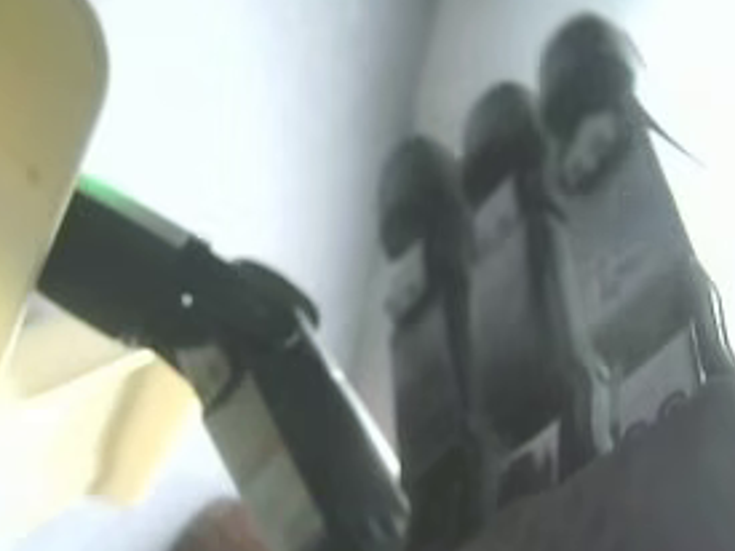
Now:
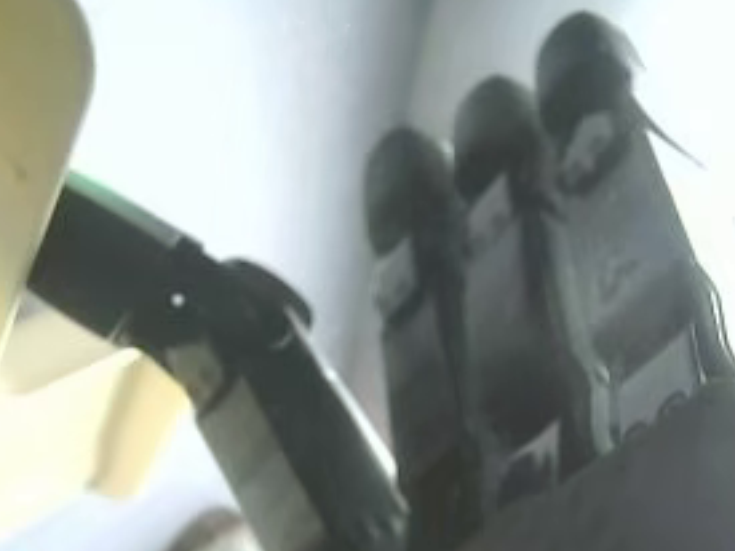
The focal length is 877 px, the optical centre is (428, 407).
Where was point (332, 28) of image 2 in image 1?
[340, 13]
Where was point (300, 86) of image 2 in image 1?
[307, 73]
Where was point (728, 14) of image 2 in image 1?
out of view
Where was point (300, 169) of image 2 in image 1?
[307, 158]
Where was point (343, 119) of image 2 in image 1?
[350, 106]
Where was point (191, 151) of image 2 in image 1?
[197, 137]
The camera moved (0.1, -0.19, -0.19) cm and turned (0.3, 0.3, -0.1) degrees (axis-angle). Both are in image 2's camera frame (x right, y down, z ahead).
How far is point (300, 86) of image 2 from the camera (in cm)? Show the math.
In image 1: (307, 73)
Lens distortion: small
Without the rotation = (307, 73) rotated by (-0.3, -0.3, 0.1) degrees = (303, 78)
Shift in y = 78 - 86 = -8 px, too small to triangulate
Estimated depth ≈ 25.5 cm
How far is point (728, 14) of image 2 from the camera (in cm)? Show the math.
In image 1: out of view, so can't triangulate
Estimated depth ≈ 24.5 cm
